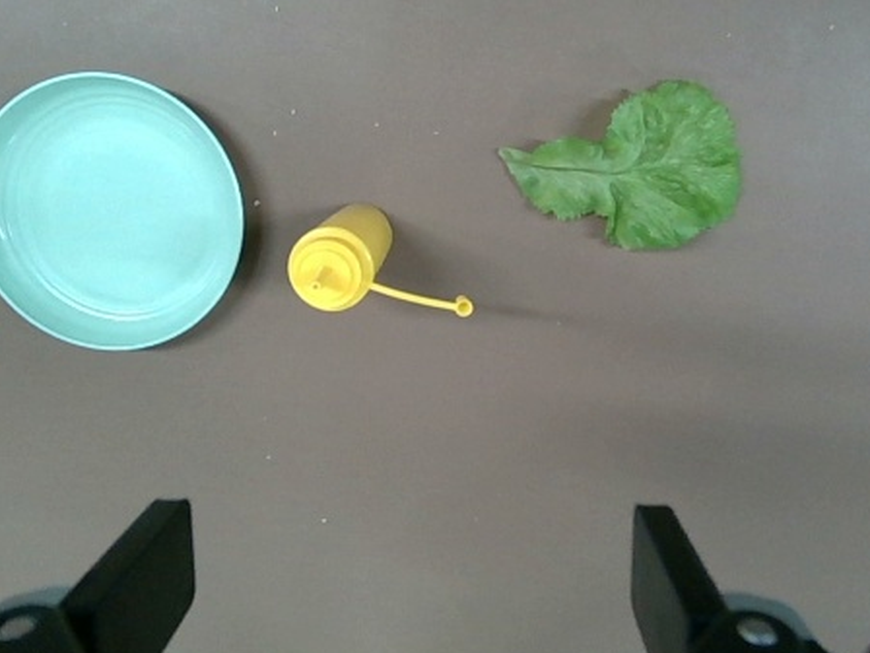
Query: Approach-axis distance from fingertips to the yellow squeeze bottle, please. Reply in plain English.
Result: Along the tool axis, the yellow squeeze bottle sits beyond the tool tip by 0.246m.
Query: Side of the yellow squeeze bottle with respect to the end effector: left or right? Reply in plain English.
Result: Aligning the TCP with the yellow squeeze bottle requires a shift to the left.
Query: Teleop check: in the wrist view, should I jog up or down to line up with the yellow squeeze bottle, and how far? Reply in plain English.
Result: For the arm to point straight at the yellow squeeze bottle, its up/down shift in the gripper's own frame is 0.025m up.
